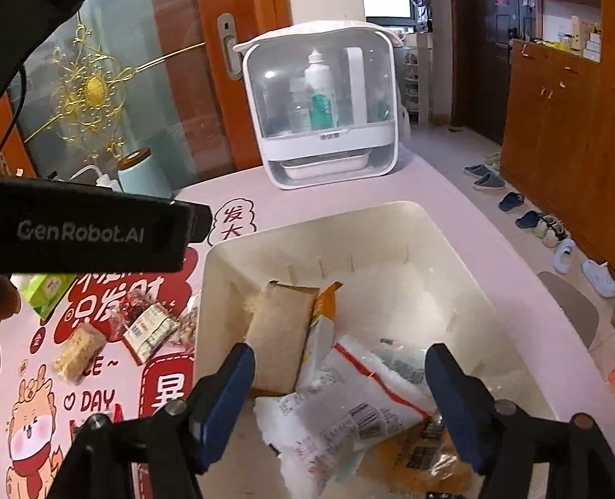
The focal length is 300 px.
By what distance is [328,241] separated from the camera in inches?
13.55

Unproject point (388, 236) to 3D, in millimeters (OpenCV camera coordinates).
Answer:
(97, -17, 350)

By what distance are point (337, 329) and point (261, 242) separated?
12.9 cm

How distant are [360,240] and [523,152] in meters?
1.908

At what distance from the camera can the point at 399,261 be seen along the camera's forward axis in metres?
0.368

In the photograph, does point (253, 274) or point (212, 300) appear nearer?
point (212, 300)

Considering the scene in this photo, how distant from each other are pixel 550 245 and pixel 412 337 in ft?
5.161

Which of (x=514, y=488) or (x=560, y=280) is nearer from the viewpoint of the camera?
(x=514, y=488)

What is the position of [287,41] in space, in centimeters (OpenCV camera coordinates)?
(-4.3, -35.3, 41.3)

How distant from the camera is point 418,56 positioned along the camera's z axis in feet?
8.030

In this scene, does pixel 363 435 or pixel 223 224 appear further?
pixel 223 224

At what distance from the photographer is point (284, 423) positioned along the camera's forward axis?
163 mm

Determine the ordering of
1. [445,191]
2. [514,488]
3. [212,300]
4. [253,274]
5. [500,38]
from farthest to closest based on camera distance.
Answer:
[500,38] > [445,191] > [253,274] > [212,300] > [514,488]

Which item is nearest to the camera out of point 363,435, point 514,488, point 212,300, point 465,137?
point 514,488

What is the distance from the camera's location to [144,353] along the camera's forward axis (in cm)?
32.0

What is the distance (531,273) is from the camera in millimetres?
315

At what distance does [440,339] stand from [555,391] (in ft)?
0.483

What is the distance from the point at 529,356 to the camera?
0.773 feet

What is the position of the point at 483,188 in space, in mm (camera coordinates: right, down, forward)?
(1211, -447, 1781)

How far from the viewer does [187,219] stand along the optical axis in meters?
0.078

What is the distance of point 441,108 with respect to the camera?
276.0 cm

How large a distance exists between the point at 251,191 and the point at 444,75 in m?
2.995

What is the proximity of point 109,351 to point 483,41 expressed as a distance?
131.28 inches
